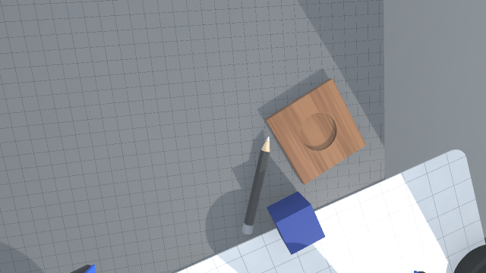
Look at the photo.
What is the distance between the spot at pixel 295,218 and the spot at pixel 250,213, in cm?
about 4.7 cm

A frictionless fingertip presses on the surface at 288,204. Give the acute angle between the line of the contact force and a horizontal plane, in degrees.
about 0°

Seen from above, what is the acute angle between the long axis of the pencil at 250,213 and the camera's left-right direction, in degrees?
about 78°

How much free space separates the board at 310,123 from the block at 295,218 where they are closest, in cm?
about 0.9 cm

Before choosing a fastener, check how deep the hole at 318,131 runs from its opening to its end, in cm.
about 0.4 cm

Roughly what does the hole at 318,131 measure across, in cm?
about 3.8 cm

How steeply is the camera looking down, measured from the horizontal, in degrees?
about 77°

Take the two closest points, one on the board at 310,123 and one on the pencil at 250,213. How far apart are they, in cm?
about 0.5 cm

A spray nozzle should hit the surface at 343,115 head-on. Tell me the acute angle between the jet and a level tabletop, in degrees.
about 90°

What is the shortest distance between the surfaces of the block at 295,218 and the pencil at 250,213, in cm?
about 1.0 cm

